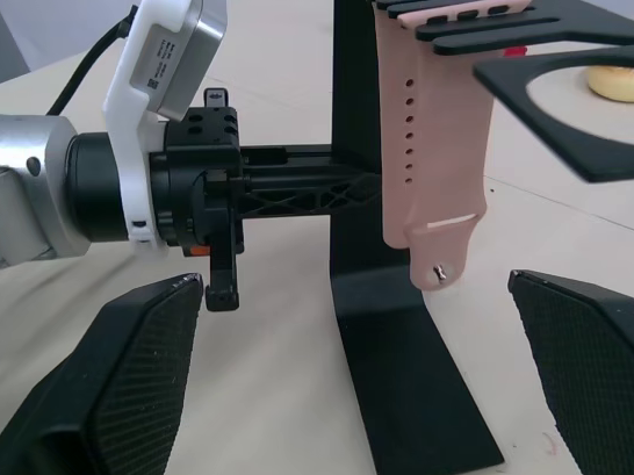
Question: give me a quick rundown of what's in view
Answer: A robot arm with a black gripper and a white camera mount reaches in from the left over a pale tabletop. A pink strap with holes hangs from a black stand in front of it, and part of a round tan object shows at the upper right. Two dark gripper fingers frame the bottom corners.

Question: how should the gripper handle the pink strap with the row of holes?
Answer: Grip it gently across its flat faces, since it looks flexible and could bend or slip.

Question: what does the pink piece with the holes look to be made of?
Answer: Soft rubber or silicone, by the look of it.

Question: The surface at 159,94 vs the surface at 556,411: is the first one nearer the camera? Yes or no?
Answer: No

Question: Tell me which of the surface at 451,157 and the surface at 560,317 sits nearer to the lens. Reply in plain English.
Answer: Measured from the camera, the closer of the surface at 451,157 and the surface at 560,317 is the surface at 560,317.

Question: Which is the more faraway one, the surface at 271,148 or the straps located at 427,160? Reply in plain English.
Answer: From the camera's viewpoint, the farther of the surface at 271,148 and the straps located at 427,160 is the surface at 271,148.

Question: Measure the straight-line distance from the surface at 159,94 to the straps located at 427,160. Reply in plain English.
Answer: In the real scene, the surface at 159,94 and the straps located at 427,160 are separated by 0.097 meters, point to point.

